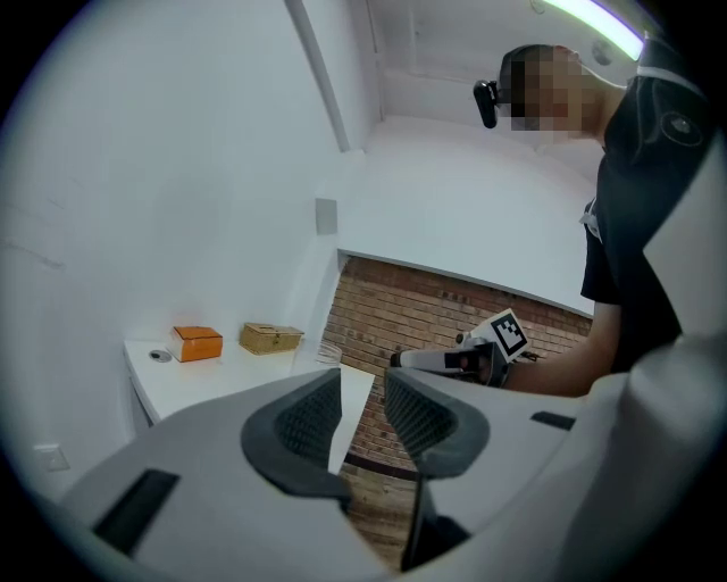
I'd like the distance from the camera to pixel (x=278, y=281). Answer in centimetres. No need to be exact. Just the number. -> 83
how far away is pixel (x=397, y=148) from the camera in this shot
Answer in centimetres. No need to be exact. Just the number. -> 117
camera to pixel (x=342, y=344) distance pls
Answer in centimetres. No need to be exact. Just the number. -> 108
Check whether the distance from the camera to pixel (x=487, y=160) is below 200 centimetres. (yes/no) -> yes
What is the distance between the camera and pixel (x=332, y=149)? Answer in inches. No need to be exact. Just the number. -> 36
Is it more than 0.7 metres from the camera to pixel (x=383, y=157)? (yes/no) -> yes
